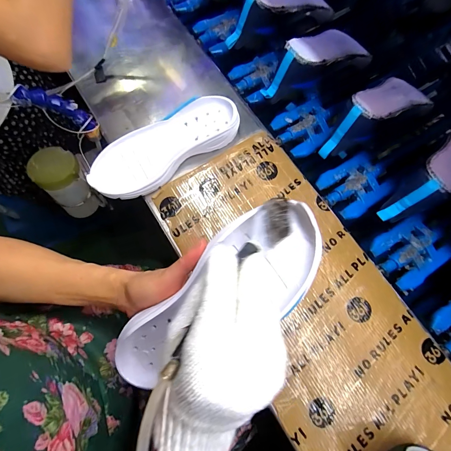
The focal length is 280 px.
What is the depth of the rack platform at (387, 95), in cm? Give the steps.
Edge pixels: (352, 98), (432, 104)
Real span ~ 13.4 cm
Span in pixels = sqrt((432 - 352)**2 + (104 - 98)**2) = 80 px
Depth = focal length * real span / span in pixels = 280 * 13.4 / 80 = 46.9 cm
